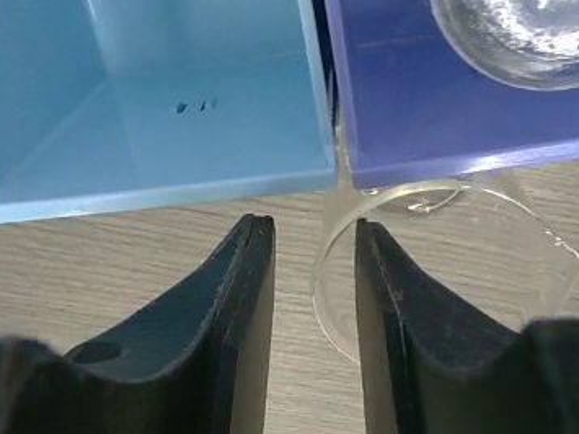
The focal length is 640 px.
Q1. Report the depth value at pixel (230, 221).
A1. 22.2 cm

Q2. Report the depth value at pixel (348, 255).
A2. 22.6 cm

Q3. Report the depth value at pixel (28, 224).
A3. 23.0 cm

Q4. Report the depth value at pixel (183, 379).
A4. 6.2 cm

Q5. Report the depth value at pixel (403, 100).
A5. 14.3 cm

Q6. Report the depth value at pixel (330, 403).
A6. 26.4 cm

